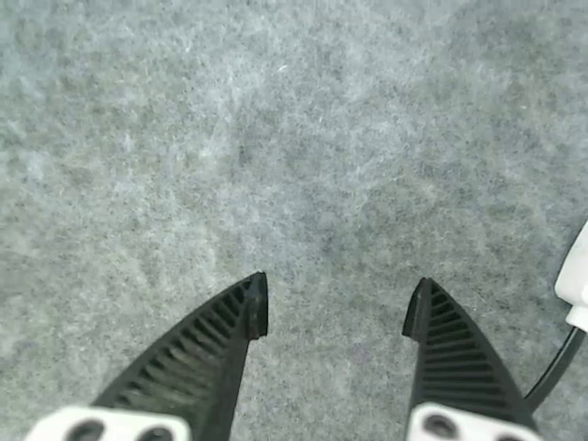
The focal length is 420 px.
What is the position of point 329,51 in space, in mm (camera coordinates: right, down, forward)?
(15, -62, 159)

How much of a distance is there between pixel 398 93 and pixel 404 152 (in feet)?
0.075

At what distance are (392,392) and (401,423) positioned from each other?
12 mm

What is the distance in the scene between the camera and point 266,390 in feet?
0.531

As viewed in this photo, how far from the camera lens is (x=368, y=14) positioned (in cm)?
15.9

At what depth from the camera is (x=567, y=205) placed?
0.163 meters

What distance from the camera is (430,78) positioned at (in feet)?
0.526

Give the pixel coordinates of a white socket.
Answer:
(576, 277)

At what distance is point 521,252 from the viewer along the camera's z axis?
16.3cm

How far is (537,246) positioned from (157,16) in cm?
17.0

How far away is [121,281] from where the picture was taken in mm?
159

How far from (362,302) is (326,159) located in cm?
5.7

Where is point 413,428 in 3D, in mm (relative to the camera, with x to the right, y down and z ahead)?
(22, 38, 75)

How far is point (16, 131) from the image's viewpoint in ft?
0.512

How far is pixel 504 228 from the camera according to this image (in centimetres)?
16.3
